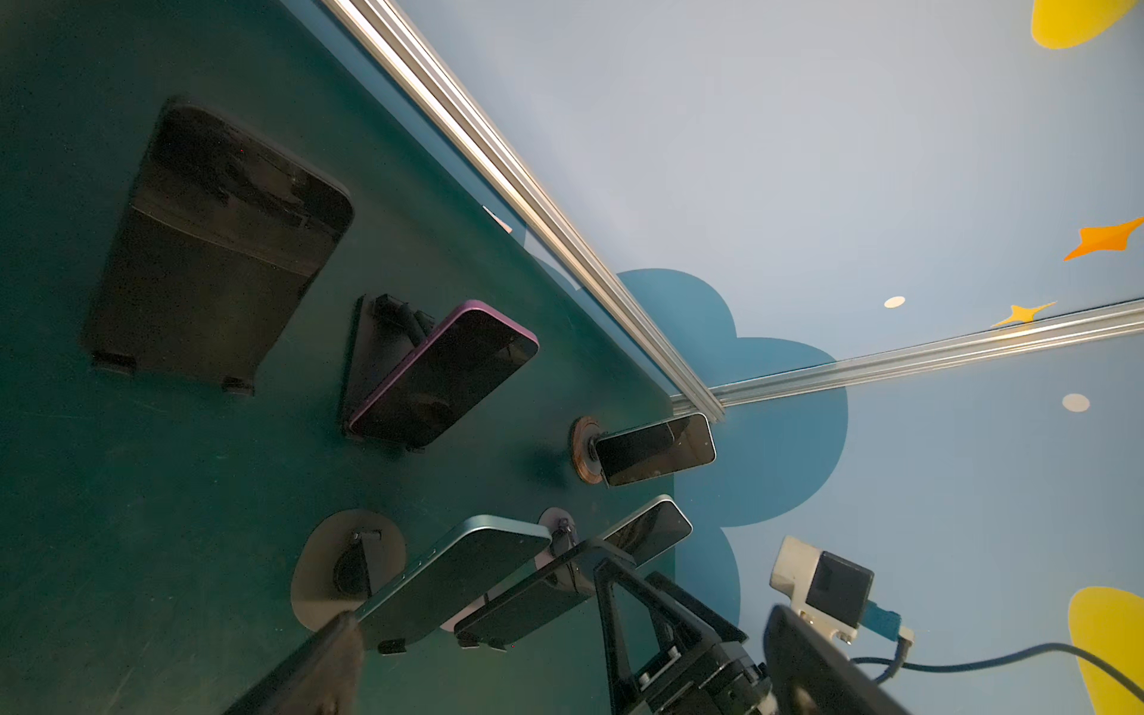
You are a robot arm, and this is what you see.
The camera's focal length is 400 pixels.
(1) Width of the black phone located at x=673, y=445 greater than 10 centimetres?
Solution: Nope.
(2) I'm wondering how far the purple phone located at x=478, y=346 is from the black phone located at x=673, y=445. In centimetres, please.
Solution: My estimate is 31.4 centimetres.
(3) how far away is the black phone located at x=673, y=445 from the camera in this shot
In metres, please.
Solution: The black phone located at x=673, y=445 sits about 0.496 metres away.
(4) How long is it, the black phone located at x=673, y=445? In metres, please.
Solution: 0.141 metres end to end.
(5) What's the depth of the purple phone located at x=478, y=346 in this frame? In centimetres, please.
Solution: 26.5 centimetres from the camera.
